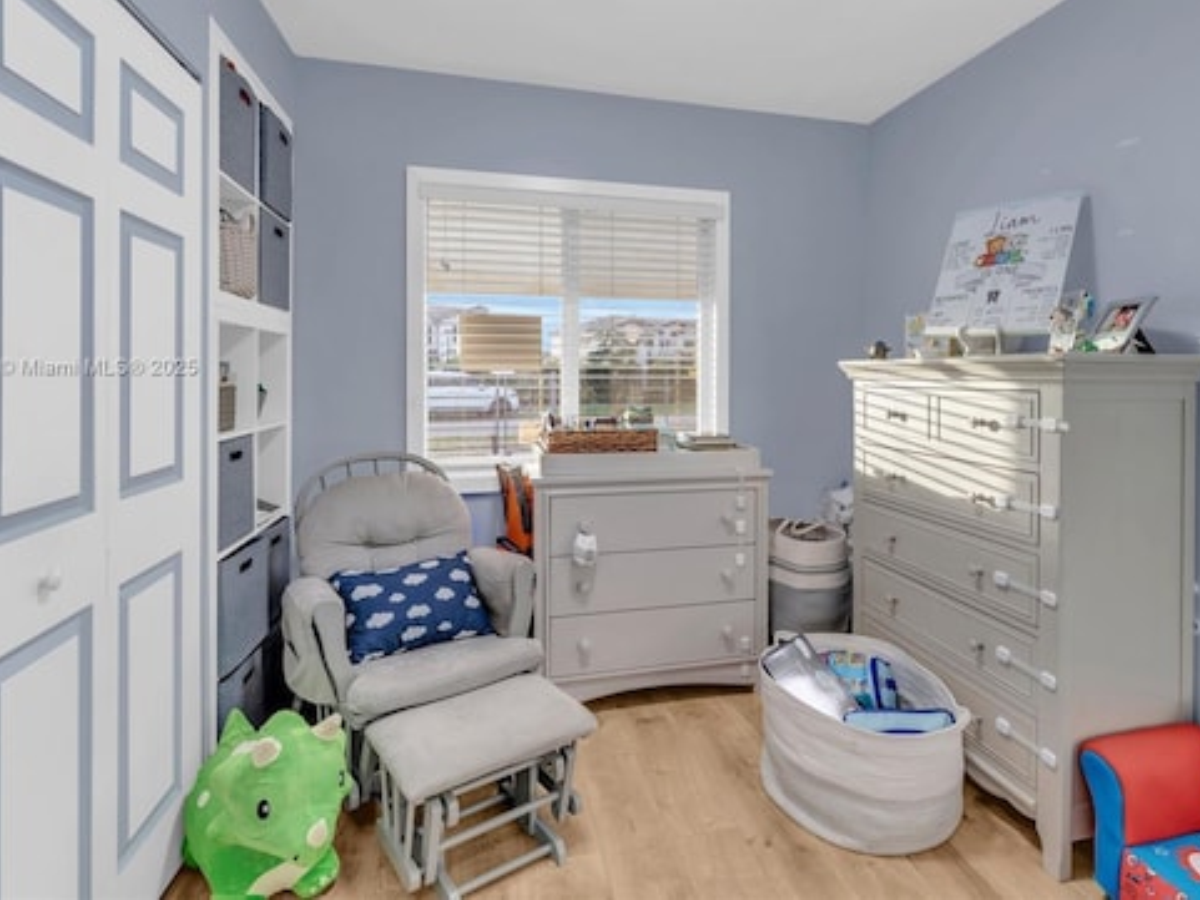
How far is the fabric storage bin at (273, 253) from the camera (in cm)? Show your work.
Opposite edges: (273, 214), (272, 307)
Physical span ≈ 33.9 cm
Span in the image = sqrt((273 - 272)^2 + (307 - 214)^2) = 93 px
Focal length ≈ 710 px
Distance = focal length * physical span / span in the image = 710 * 33.9 / 93 = 258.8 cm
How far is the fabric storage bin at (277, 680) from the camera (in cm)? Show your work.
Opposite edges: (272, 631), (287, 708)
Physical span ≈ 28.4 cm
Span in the image = sqrt((287 - 272)^2 + (708 - 631)^2) = 78 px
Distance = focal length * physical span / span in the image = 710 * 28.4 / 78 = 258.5 cm
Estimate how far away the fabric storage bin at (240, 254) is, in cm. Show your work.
Opposite edges: (239, 213), (238, 297)
Physical span ≈ 26.5 cm
Span in the image = sqrt((239 - 238)^2 + (297 - 213)^2) = 84 px
Distance = focal length * physical span / span in the image = 710 * 26.5 / 84 = 224.0 cm
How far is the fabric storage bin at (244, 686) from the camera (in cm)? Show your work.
Opposite edges: (261, 646), (217, 735)
Physical span ≈ 31.5 cm
Span in the image = sqrt((261 - 217)^2 + (735 - 646)^2) = 99 px
Distance = focal length * physical span / span in the image = 710 * 31.5 / 99 = 225.9 cm
